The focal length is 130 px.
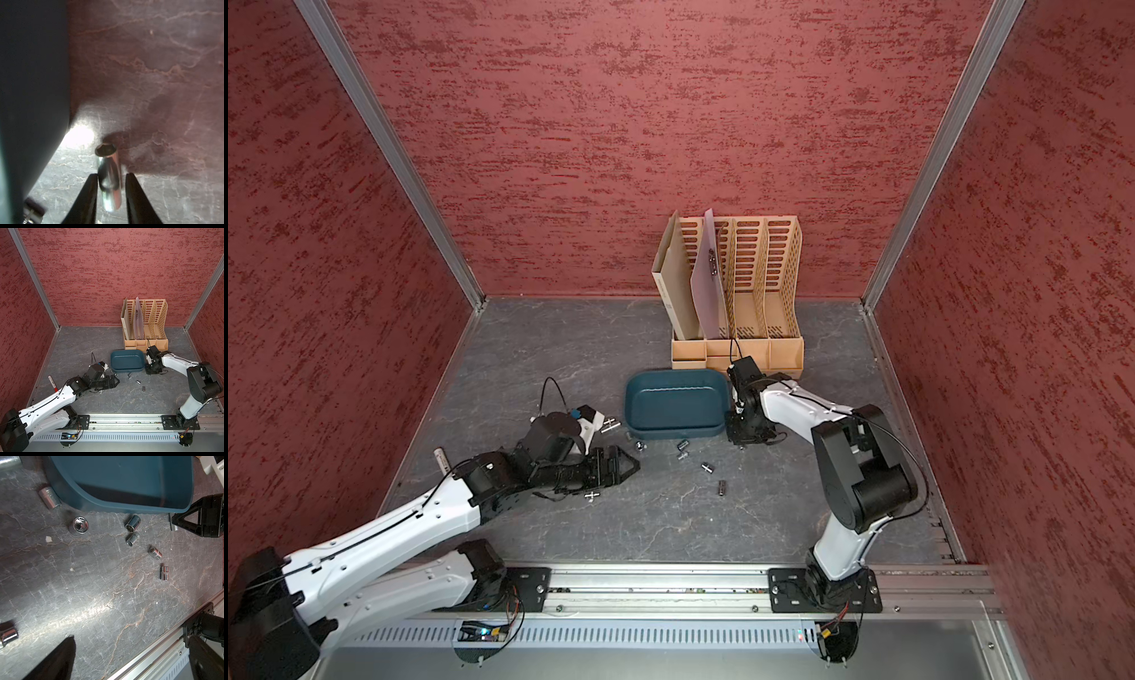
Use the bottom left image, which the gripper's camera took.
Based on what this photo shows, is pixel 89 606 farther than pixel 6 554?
Yes

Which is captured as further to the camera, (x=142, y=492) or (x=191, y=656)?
(x=142, y=492)

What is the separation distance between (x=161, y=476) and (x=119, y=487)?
120 mm

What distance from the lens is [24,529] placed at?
0.533 ft

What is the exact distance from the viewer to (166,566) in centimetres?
28.3

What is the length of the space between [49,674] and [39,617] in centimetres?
11.4

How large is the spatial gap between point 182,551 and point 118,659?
0.926ft

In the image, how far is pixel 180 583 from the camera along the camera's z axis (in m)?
0.34

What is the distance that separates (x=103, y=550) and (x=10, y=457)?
0.13 meters

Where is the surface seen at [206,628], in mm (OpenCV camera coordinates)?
(273, 164, 351)

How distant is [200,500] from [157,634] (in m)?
0.27

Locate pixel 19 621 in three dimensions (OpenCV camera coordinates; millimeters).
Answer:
(-100, 55, 164)

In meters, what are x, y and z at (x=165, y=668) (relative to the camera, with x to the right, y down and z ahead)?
(0.132, 0.232, 0.314)

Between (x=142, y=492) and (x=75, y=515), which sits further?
(x=142, y=492)

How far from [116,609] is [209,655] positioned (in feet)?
0.57

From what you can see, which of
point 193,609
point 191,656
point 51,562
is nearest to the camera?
point 191,656

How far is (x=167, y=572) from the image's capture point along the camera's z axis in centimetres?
28.3

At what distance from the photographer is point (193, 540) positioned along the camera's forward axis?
14.65 inches

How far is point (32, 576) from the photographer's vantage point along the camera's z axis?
0.553ft

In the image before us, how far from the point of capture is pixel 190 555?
0.36 m

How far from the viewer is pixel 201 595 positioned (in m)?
0.41

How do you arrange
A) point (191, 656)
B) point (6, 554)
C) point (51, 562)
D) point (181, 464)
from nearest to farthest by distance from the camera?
point (191, 656), point (6, 554), point (51, 562), point (181, 464)

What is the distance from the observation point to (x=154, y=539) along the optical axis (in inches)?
10.87
